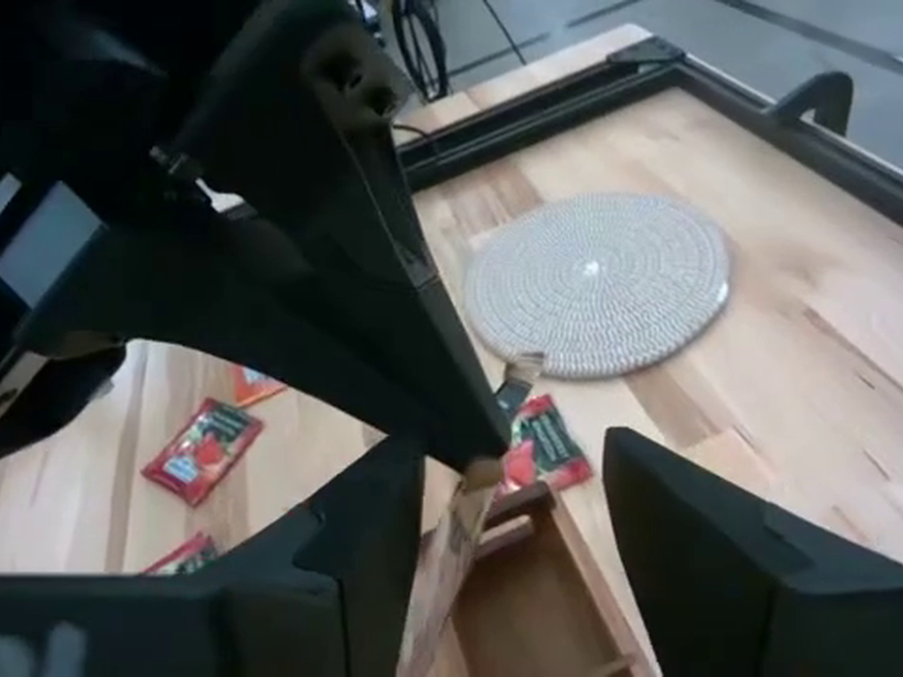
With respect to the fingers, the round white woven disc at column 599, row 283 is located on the right.
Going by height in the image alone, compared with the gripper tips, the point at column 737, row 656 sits lower.
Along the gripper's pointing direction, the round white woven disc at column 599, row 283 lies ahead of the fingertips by 34.2 centimeters.
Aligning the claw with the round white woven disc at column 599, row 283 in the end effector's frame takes 9.3 centimeters right and 6.2 centimeters down.
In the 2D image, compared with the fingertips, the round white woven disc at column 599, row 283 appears higher.
